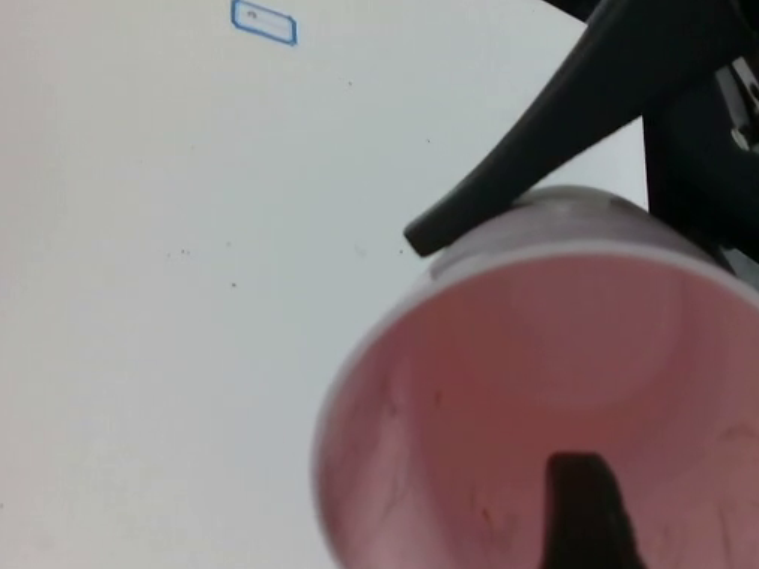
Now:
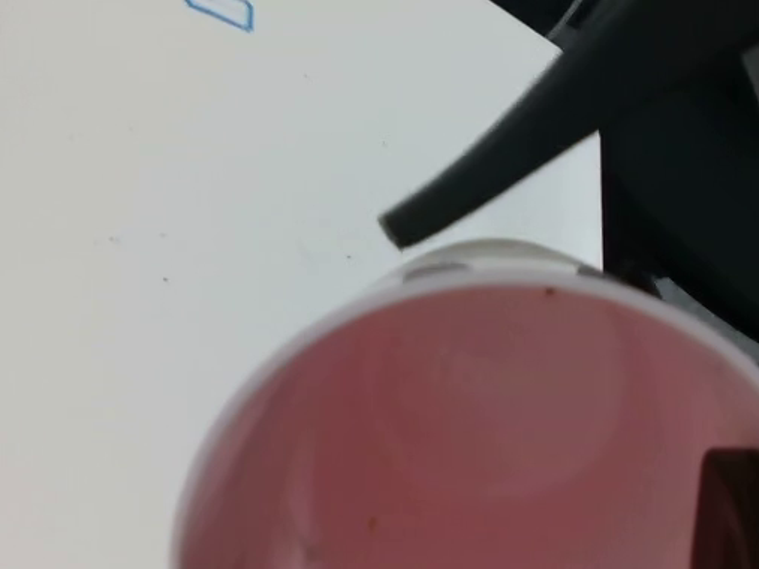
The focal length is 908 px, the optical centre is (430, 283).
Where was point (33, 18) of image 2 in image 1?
[96, 54]
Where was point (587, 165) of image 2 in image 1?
[629, 144]
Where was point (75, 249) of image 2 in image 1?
[149, 264]
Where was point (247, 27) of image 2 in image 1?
[292, 42]
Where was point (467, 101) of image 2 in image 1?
[507, 92]
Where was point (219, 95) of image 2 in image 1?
[269, 109]
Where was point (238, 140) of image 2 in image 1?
[290, 150]
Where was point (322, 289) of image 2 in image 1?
[377, 284]
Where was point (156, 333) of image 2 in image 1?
[227, 335]
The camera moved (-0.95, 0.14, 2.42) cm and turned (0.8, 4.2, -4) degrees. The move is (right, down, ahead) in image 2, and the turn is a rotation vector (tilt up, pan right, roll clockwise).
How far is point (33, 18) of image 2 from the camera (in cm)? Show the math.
Same point in image 1: (96, 54)
Lens distortion: small
With the camera's turn undone = (96, 54) rotated by (-0.8, -4.2, 4) degrees = (37, 35)
Disparity in y = 35 − 18 = 17 px
Pixels from centre = 35 − 283 = -248 px
Depth = (focal length × move down − pixels from centre × move ahead) ÷ disparity = (908 × 0.14 − (-248) × 2.42) ÷ 17 = (127.12 − (-600.16)) ÷ 17 = 727.28 ÷ 17 = 42.8 cm
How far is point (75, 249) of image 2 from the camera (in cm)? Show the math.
Same point in image 1: (149, 264)
Lens distortion: small
With the camera's turn undone = (149, 264) rotated by (-0.8, -4.2, 4) degrees = (76, 254)
Disparity in y = 254 − 249 = 5 px, too small to triangulate
Depth ≈ 36.3 cm
